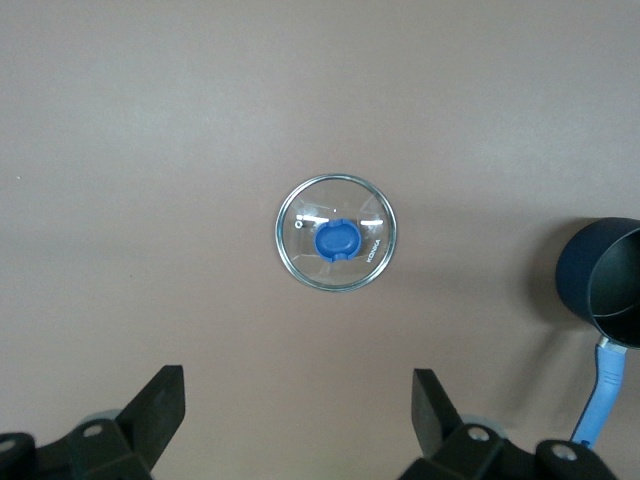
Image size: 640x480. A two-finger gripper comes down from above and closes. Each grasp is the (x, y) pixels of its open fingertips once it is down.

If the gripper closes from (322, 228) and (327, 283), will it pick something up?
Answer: No

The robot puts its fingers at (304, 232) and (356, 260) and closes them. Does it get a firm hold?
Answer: Yes

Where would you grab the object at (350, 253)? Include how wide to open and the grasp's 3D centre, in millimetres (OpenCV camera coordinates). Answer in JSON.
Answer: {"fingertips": [[307, 241], [366, 232]], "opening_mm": 84, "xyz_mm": [20, -10, 546]}

